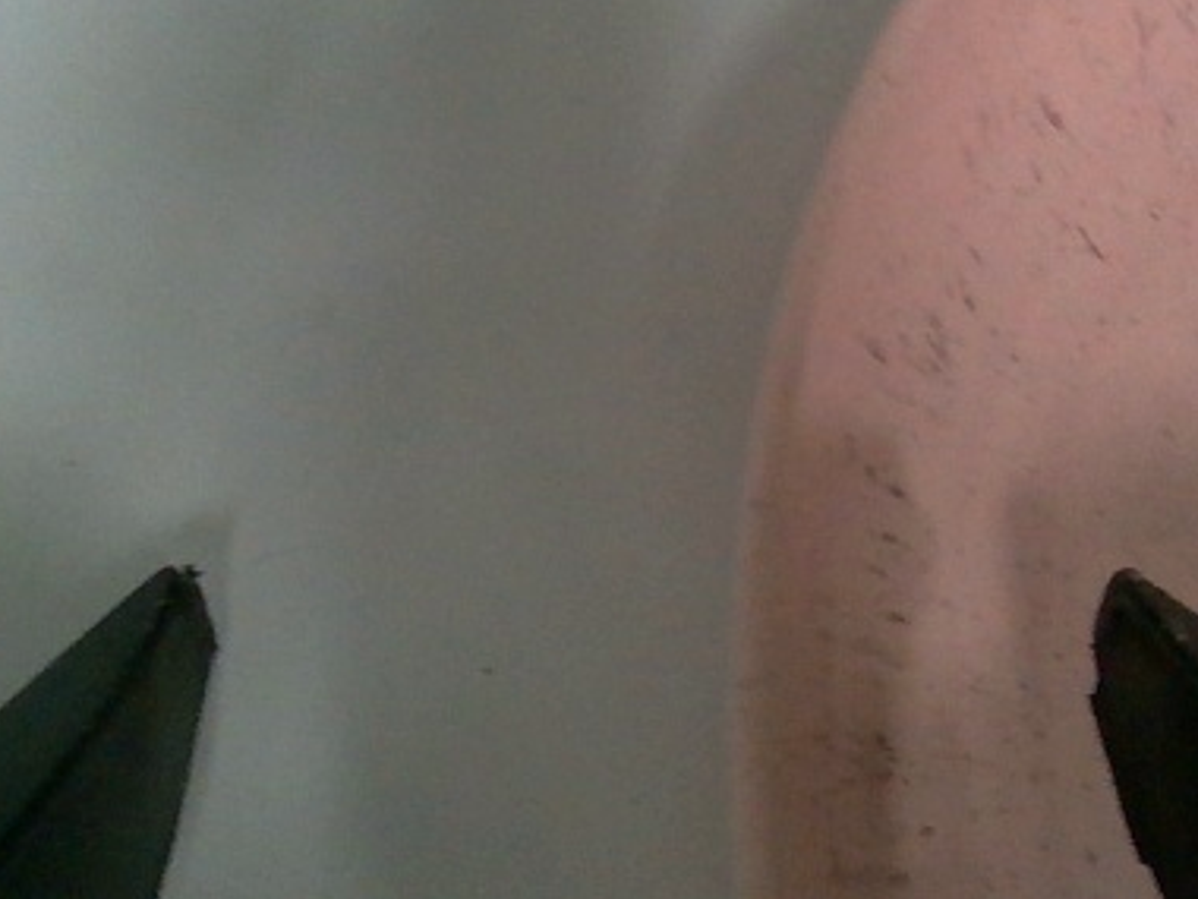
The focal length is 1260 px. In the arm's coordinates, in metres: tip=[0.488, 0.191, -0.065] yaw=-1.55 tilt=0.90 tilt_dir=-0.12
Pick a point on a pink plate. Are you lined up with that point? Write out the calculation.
Pink plate: at (1142, 332)
Where the gripper would land if lowered vertically: (589, 598)
Offset right in the image ≈ 0.058 m
Offset up in the image ≈ 0.029 m
Image right, in the arm's axes = (cos(yaw), sin(yaw)) = (cos(-1.55), sin(-1.55)) = (0.021, -1.000)
Image up, in the arm's axes = (-sin(yaw), cos(yaw)) = (1.000, 0.021)
Move = offset right × image right + offset up × image up = 0.058 × (0.021, -1.000) + 0.029 × (1.000, 0.021) = (0.030, -0.057) m
New position = tip + move = (0.488, 0.191) + (0.030, -0.057) = (0.518, 0.134) m
Distance to move = √(0.030² + (-0.057)²) = 0.064 m
Lined up (within 0.02 m)? 0.064 ≥ 0.02, so no
